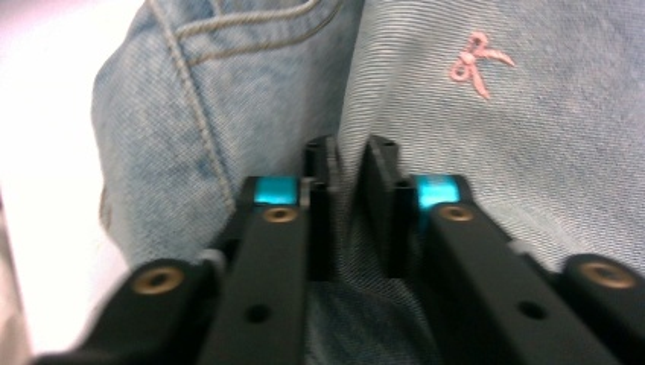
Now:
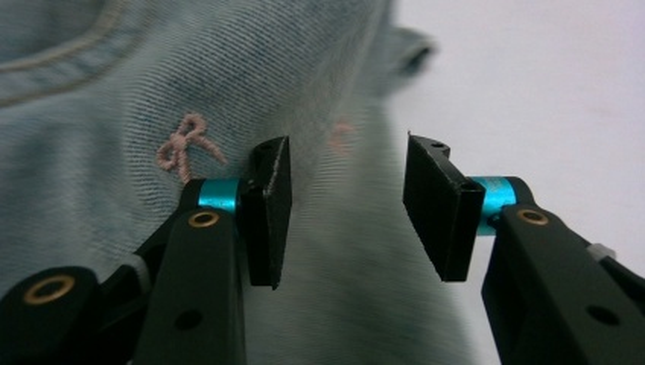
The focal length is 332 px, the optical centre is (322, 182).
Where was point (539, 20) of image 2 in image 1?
out of view
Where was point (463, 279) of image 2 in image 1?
on the gripper
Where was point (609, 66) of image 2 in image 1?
out of view
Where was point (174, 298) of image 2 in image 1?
on the gripper
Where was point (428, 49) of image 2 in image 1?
out of view
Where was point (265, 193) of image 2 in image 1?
on the gripper
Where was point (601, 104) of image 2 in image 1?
out of view
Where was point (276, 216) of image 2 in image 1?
on the gripper
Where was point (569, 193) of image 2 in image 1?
out of view
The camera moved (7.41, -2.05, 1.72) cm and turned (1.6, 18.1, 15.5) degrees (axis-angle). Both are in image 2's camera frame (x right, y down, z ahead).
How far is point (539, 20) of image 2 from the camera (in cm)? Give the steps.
Match in image 1: out of view, so can't triangulate
Depth ≈ 20.8 cm
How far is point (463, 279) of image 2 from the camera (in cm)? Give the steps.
Match in image 1: it moves with the camera, so can't triangulate
Depth ≈ 8.8 cm
